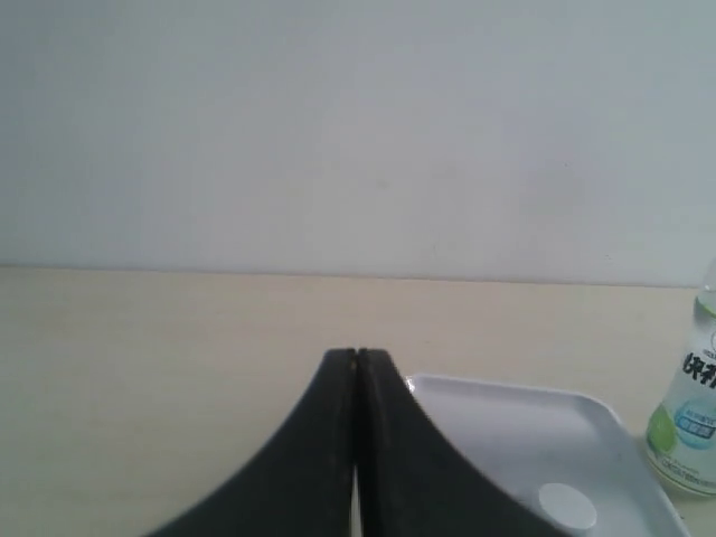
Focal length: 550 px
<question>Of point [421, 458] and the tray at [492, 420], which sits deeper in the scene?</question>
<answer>That would be the tray at [492, 420].</answer>
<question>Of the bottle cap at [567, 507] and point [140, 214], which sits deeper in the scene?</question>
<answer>That would be point [140, 214].</answer>
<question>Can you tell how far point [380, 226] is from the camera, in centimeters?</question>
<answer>69.0 centimeters or so.</answer>
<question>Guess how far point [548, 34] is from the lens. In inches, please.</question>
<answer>Maybe 23.9 inches.</answer>
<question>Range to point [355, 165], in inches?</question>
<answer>25.6 inches, roughly.</answer>
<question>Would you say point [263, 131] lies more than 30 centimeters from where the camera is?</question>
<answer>yes</answer>
